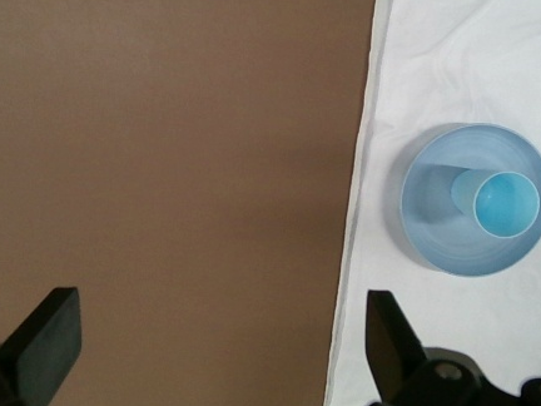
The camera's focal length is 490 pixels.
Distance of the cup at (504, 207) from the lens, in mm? 579
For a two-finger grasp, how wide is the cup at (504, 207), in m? 0.100
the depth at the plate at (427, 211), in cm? 62.3
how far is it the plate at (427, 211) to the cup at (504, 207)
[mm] 89
